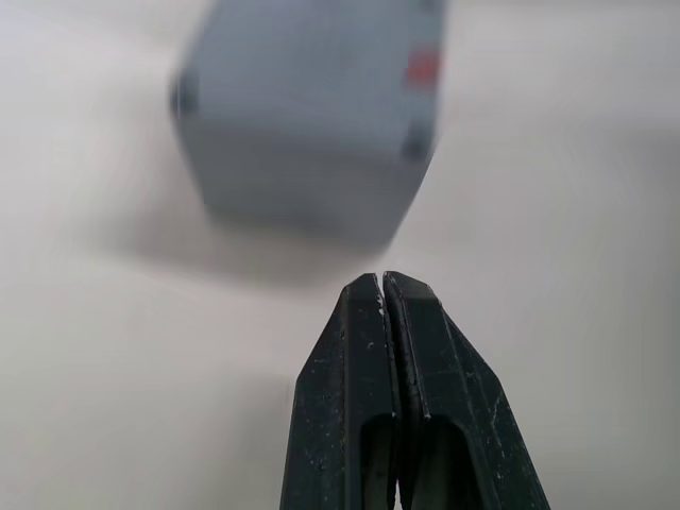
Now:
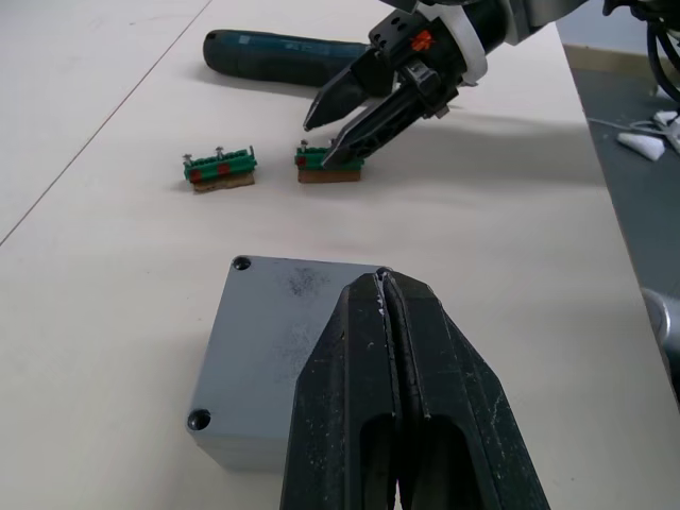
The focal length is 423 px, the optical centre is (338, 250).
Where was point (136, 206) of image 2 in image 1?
out of view
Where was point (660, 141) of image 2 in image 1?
out of view
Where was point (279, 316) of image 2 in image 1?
[304, 19]
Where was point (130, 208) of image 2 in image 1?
out of view
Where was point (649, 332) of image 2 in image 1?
out of view
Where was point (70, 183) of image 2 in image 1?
out of view
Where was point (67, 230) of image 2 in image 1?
out of view
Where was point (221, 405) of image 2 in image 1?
[218, 96]
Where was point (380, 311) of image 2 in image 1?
on the gripper
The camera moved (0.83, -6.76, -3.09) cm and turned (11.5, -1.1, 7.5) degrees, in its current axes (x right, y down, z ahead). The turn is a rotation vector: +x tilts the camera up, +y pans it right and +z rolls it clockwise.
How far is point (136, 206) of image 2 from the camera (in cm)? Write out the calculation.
In image 1: out of view, so can't triangulate
Depth by eye ≈ 28.0 cm
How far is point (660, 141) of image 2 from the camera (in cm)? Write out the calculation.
In image 1: out of view, so can't triangulate
Depth by eye ≈ 144.8 cm
